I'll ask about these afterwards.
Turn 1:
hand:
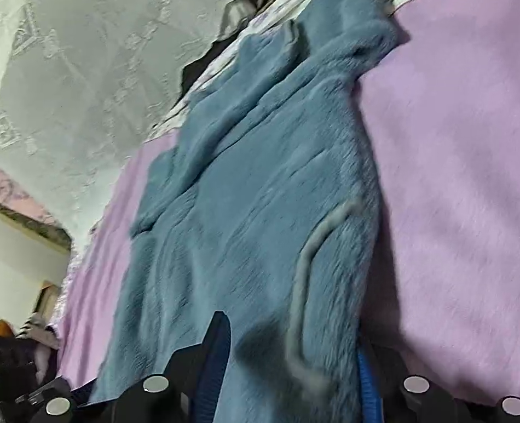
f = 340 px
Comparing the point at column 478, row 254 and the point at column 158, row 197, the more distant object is the point at column 158, row 197.
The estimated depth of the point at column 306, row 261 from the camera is 12.8 centimeters.
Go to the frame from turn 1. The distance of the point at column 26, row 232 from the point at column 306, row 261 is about 217.8 centimeters.
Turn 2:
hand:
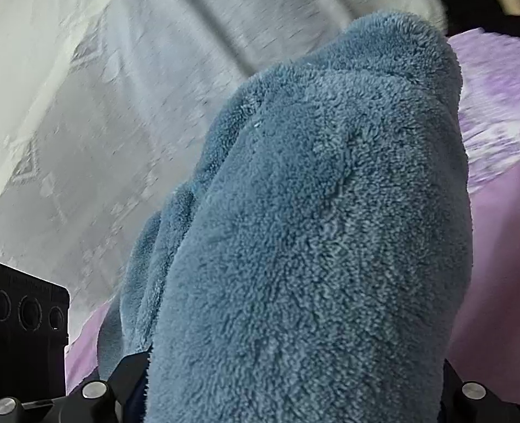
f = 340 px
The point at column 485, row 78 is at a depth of 34.7 centimeters.
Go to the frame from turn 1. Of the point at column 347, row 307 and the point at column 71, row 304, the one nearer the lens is the point at column 347, row 307.
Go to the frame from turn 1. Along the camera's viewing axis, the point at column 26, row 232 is 172.7 centimeters out.
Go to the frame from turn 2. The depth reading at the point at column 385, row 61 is 9.2 centimeters.
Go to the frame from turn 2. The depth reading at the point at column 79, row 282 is 106.9 centimeters.
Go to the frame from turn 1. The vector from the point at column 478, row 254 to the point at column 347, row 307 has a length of 4.5 centimeters.
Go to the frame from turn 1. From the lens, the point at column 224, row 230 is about 22.0 centimeters away.
